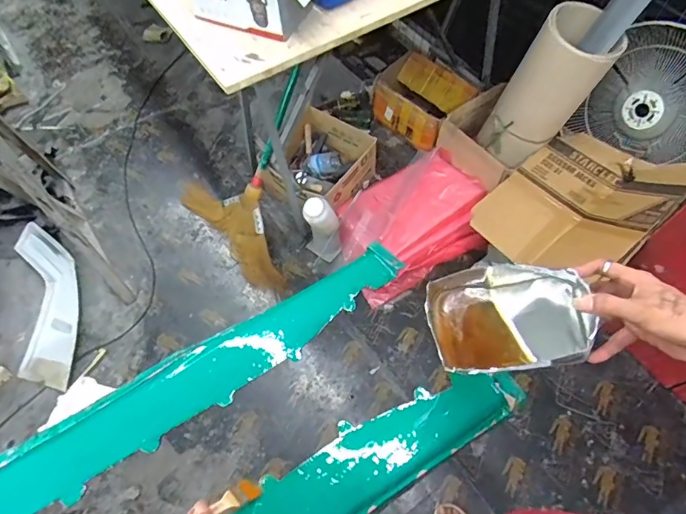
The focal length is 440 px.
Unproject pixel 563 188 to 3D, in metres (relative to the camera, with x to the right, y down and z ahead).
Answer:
(0.772, -0.240, 1.533)

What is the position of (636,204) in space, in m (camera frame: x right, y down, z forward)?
(0.937, -0.169, 1.397)

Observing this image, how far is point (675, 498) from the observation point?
1.294 m

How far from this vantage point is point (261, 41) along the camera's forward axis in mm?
917

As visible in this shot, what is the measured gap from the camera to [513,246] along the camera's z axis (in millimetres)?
1494

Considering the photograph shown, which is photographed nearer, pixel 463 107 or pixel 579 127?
pixel 579 127

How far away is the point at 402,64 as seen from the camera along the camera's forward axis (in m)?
1.934

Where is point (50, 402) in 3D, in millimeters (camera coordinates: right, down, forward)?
(-946, 470, 1413)

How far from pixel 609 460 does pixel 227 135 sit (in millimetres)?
1910

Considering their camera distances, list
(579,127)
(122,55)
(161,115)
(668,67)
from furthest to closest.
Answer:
(122,55), (161,115), (579,127), (668,67)

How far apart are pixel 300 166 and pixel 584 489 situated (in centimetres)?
151.3

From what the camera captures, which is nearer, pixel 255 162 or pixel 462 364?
pixel 462 364

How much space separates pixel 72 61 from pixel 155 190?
3.382ft

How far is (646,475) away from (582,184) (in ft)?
3.083

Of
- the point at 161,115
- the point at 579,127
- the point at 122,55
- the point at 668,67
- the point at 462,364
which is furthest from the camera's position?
the point at 122,55

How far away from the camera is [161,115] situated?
80.94 inches

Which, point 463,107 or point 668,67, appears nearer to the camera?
point 668,67

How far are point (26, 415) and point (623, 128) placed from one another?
2.188 meters

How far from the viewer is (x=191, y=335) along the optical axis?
60.03 inches

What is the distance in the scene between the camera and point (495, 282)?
571 mm

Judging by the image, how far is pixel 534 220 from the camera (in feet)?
4.897

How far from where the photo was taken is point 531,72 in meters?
1.362

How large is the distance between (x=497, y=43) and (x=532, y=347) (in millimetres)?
1863
